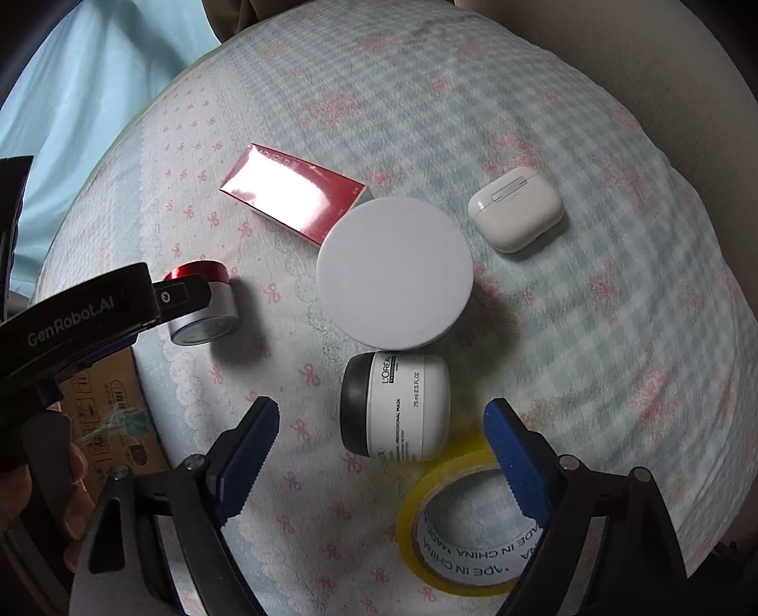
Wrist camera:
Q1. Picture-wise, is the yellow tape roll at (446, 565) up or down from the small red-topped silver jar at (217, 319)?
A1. Down

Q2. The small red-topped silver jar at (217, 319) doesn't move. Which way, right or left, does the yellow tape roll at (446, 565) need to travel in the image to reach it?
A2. Left

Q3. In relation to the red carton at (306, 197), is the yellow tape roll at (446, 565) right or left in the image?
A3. Right

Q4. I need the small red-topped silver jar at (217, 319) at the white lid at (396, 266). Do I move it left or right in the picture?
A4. Right

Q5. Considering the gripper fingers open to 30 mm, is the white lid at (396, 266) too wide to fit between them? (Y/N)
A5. Y

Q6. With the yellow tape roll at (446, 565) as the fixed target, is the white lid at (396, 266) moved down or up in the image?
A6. Down

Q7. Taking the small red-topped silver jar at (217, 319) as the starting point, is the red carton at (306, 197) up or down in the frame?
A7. Up

